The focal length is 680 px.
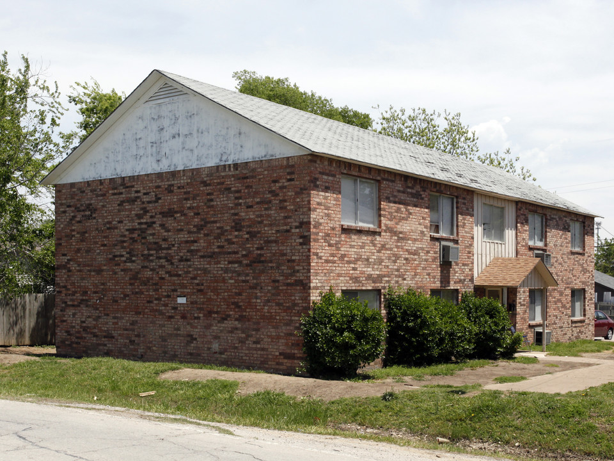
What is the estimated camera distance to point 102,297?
20.0 meters

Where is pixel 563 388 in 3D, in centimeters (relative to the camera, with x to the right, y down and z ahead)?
(516, 317, 1362)

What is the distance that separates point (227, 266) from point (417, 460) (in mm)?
9856

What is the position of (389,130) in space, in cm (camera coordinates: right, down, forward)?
(626, -757, 5114)

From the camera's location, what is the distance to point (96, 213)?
20238 millimetres

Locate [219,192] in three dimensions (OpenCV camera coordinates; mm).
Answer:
(-2321, -1005, 17839)

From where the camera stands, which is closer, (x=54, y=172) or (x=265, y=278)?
(x=265, y=278)

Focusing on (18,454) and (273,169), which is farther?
(273,169)

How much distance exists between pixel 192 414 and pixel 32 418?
2.72 meters

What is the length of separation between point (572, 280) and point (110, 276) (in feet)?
64.5

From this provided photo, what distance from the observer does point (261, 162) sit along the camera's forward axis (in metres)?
17.1

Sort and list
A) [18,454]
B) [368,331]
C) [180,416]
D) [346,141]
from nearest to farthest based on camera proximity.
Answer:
1. [18,454]
2. [180,416]
3. [368,331]
4. [346,141]

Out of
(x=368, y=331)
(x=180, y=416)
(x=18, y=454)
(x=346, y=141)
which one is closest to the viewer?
(x=18, y=454)

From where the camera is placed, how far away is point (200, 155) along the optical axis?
18.3 metres

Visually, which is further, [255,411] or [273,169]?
[273,169]

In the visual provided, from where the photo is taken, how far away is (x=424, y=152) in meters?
25.0

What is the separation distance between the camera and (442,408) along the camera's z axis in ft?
36.6

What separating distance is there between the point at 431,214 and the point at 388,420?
34.3 feet

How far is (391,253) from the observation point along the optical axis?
18.6m

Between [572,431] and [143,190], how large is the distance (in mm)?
13462

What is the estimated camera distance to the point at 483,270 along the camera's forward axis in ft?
75.3

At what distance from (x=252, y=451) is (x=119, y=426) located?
254 centimetres

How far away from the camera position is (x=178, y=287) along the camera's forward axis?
18.4 metres
